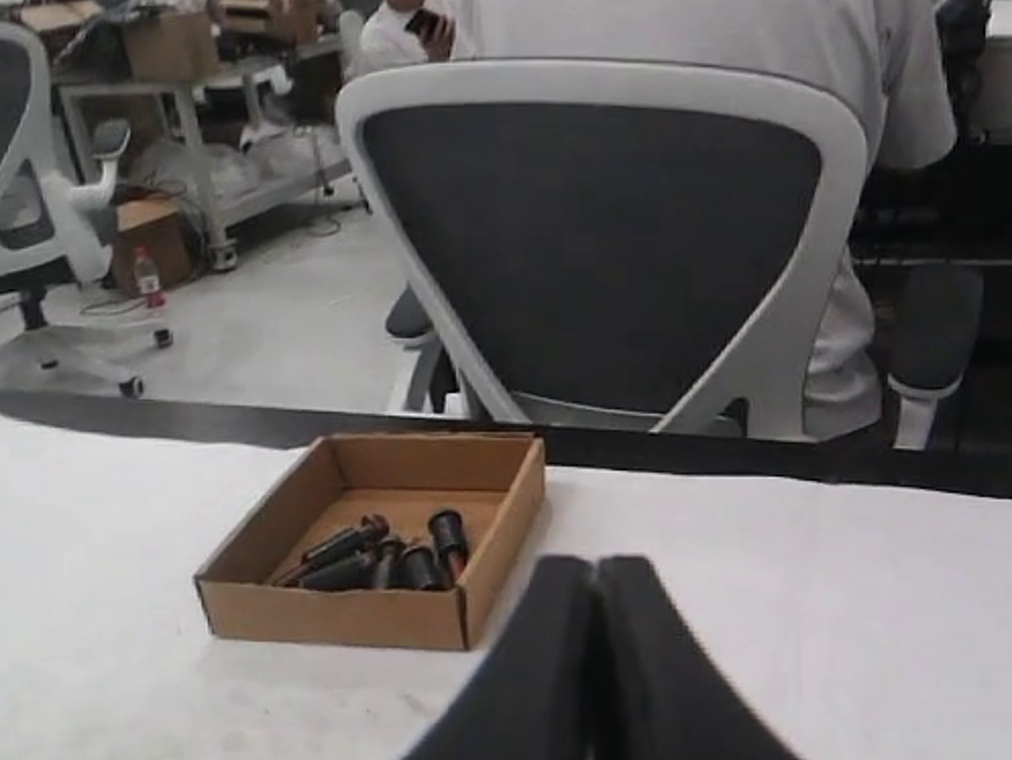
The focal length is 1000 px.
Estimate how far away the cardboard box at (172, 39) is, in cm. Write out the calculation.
Actual span ≈ 21.6 cm
Edge pixels: (172, 13), (172, 82)
Span in the image = 82 − 13 = 69 px
Depth = focal length × actual span ÷ span in the image = 1000 × 21.6 ÷ 69 = 313.0 cm
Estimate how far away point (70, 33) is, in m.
3.209
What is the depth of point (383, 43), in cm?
213.4
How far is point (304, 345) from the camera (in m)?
2.664
